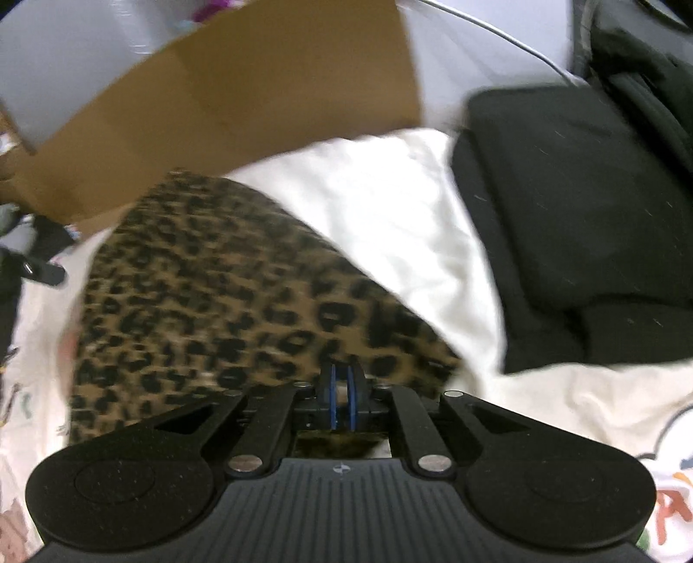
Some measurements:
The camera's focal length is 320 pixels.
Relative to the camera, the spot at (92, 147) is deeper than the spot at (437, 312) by 15.5 centimeters.
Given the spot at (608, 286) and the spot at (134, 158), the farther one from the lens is the spot at (134, 158).
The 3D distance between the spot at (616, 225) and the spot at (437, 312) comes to 14.8 centimeters.
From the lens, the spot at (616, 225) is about 15.9 centimeters away.
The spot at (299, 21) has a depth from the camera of 22.4 centimeters.
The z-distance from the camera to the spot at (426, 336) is 19.3 centimeters.
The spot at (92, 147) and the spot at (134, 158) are 10.0 centimeters apart.
